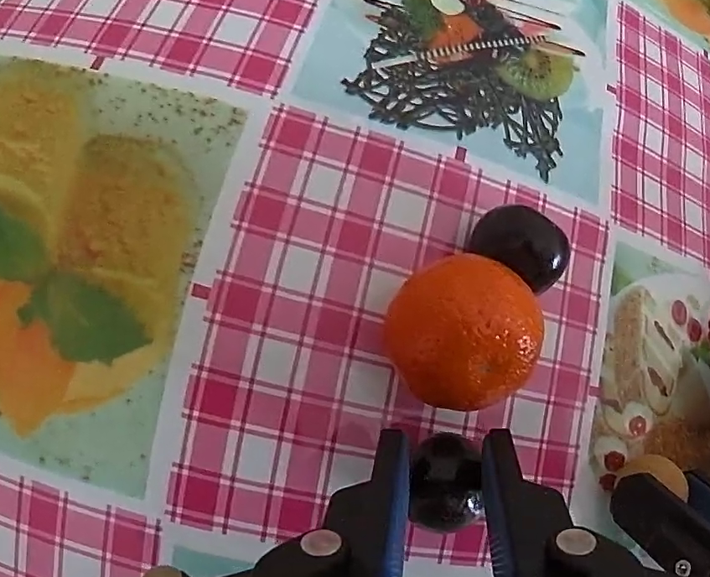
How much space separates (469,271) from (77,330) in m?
0.105

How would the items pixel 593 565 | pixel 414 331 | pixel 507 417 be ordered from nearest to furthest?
pixel 593 565
pixel 414 331
pixel 507 417

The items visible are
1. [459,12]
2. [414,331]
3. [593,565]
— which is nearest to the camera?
[593,565]

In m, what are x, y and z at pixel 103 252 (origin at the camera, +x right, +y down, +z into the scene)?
(-0.071, -0.010, 0.132)

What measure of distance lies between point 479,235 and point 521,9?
112 mm

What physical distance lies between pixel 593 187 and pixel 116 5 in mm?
184

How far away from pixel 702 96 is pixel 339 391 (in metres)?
0.223

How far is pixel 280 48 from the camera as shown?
0.155 m

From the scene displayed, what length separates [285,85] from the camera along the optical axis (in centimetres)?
15.3

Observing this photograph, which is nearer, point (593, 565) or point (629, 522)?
point (593, 565)

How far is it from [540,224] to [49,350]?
0.461 ft

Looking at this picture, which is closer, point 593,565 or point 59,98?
point 593,565

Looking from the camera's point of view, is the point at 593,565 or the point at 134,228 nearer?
the point at 593,565

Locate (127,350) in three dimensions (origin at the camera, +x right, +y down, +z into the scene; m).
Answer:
(-0.062, 0.016, 0.129)

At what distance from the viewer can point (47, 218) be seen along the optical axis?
0.130 meters

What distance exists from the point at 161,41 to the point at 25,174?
0.059 metres

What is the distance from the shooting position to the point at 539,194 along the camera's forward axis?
0.541 ft

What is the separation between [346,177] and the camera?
0.152 m

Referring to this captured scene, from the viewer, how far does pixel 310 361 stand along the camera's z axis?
13.9 centimetres

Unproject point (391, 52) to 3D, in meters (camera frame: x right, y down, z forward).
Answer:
(0.010, -0.081, 0.164)

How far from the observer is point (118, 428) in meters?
0.124

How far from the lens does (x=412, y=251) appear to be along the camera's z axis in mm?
152

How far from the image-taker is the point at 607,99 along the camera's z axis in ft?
0.597
